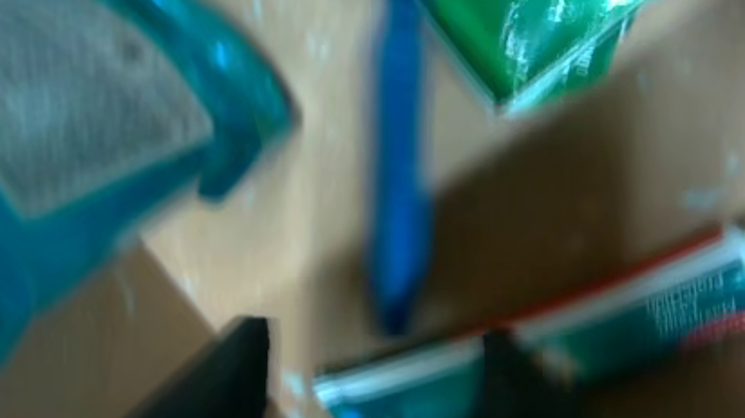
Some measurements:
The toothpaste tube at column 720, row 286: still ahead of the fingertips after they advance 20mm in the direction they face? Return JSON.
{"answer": true}
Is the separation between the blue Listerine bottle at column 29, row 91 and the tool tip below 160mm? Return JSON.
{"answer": true}
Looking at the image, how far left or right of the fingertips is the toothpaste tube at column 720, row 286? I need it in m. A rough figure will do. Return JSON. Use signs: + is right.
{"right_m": 0.09}
